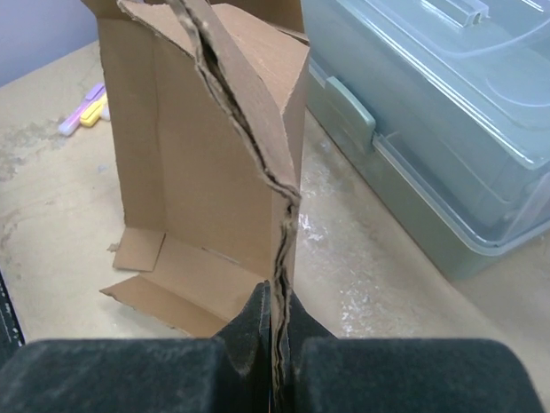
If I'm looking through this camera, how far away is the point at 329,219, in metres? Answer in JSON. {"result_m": 0.499}
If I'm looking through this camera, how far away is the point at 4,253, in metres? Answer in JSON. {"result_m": 0.527}
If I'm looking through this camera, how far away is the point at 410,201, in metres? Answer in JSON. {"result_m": 0.418}
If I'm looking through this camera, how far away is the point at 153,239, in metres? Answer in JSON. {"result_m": 0.492}
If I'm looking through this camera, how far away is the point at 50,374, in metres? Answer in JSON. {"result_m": 0.032}
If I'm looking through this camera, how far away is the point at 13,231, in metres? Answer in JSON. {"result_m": 0.546}
